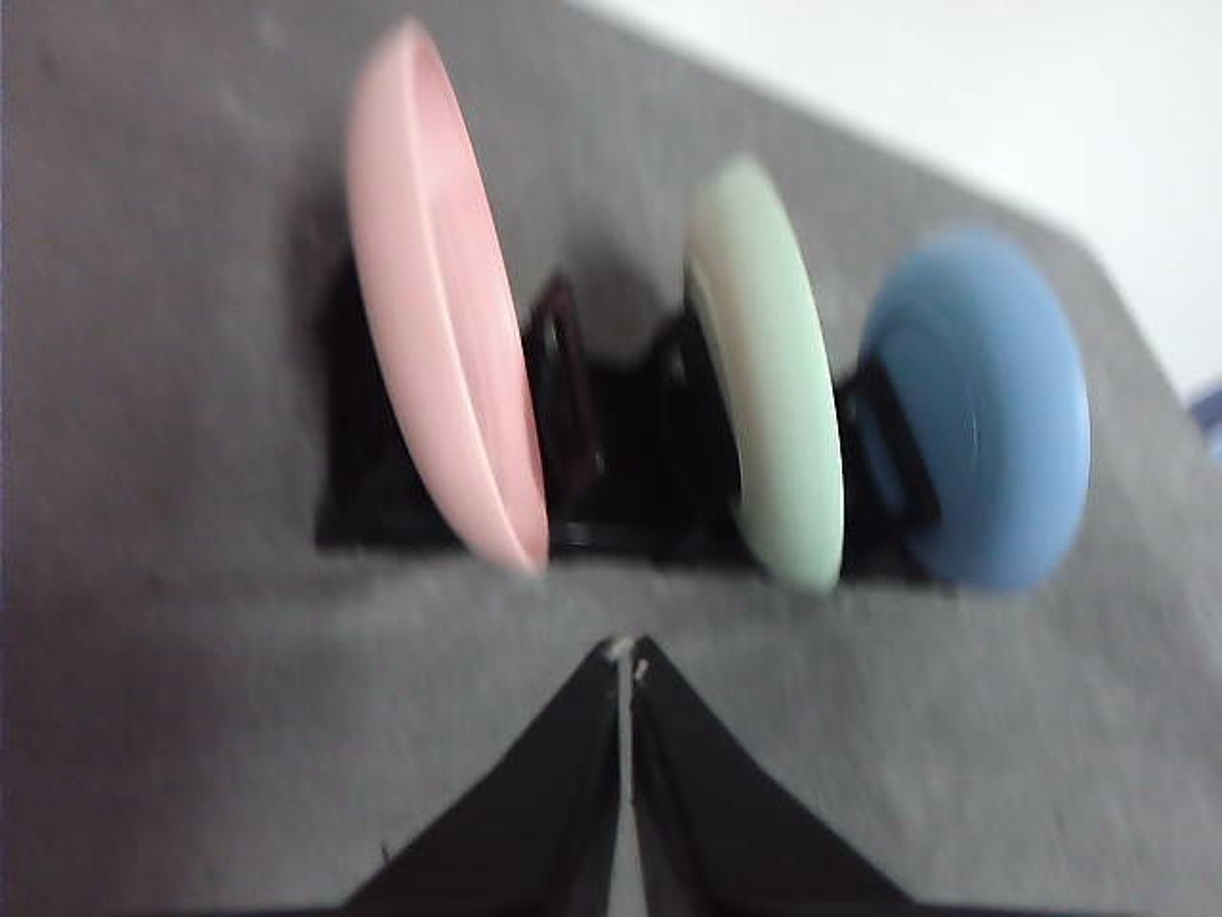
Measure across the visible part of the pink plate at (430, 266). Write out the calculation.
True size ≈ 16.2 cm
Opposite edges: (378, 46), (500, 561)
Size in pixels = √((500 - 378)² + (561 - 46)²) = 529 px
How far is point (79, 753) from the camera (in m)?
0.263
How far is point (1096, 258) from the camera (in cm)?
105.8
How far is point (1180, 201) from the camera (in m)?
1.016
